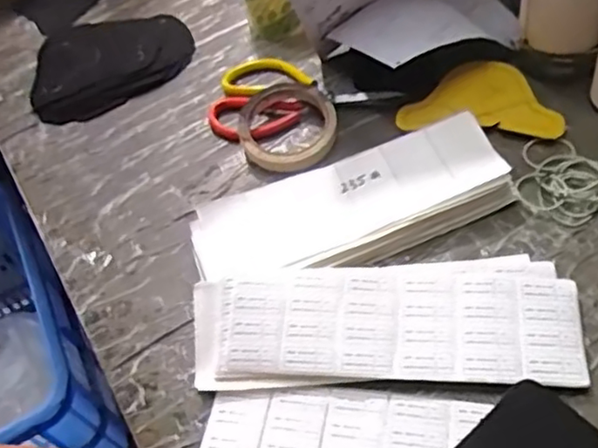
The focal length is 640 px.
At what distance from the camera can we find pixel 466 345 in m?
0.450

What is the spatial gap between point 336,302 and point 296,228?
0.255 feet

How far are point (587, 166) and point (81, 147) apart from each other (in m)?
0.489

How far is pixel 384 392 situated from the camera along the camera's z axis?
1.489 feet

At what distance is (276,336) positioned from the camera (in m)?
0.477

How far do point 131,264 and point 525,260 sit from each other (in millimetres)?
331

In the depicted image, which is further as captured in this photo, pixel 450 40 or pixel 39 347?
pixel 39 347

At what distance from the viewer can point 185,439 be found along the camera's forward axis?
0.459m

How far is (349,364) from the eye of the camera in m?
0.460

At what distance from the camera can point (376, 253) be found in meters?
0.523

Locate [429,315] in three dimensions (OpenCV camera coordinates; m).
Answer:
(0.096, 0.068, 0.470)

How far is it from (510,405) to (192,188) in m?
0.348

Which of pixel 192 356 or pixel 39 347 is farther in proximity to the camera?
pixel 39 347

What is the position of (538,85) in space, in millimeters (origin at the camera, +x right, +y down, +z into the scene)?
(232, -134, 622)

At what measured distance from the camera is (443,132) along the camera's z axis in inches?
22.07

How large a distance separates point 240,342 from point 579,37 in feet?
1.300

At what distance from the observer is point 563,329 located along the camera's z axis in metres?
0.448

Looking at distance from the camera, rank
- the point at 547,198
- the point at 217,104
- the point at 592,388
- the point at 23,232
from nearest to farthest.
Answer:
the point at 592,388, the point at 547,198, the point at 217,104, the point at 23,232

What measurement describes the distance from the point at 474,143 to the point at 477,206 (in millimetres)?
57

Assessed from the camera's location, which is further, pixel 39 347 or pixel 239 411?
pixel 39 347

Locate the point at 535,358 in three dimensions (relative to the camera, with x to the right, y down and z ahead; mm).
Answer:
(163, 93, 437)

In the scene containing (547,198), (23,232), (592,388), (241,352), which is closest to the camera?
(592,388)

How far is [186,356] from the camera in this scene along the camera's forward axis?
1.651 ft
